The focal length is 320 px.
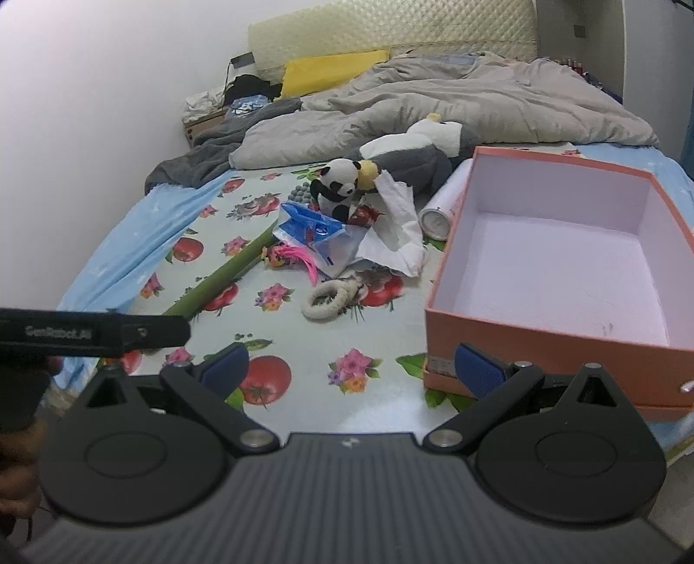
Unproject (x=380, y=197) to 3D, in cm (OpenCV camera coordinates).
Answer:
(4.3, -11.0, 49.1)

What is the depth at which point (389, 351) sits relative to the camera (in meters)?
0.351

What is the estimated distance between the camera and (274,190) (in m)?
0.706

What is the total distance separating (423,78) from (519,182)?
704mm

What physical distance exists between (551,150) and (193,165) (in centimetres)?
106.4

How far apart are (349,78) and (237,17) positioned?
1021 millimetres

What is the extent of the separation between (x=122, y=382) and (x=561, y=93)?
1204 mm

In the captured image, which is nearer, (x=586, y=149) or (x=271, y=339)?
(x=271, y=339)

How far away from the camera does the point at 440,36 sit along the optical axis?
1509 mm

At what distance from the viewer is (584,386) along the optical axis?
0.214ft

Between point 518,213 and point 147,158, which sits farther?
point 147,158

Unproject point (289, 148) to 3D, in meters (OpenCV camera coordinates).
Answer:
(-0.166, -0.316, 0.801)

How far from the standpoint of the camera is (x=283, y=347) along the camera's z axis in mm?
386

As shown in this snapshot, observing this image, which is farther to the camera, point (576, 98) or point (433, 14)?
point (433, 14)

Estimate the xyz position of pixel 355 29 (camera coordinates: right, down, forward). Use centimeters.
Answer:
(2.0, -144.6, 156.3)

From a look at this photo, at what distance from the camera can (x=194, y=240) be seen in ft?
1.980

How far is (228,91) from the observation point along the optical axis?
67.92 inches

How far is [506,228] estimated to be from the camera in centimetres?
46.8

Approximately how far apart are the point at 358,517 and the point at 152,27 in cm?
223.1

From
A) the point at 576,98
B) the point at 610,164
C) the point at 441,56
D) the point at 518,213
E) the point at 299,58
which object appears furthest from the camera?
the point at 299,58

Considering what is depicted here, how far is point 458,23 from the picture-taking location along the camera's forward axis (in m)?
1.428

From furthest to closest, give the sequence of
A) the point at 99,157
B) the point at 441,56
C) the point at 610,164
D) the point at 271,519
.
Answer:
the point at 99,157 → the point at 441,56 → the point at 610,164 → the point at 271,519

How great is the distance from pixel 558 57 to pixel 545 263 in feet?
6.604
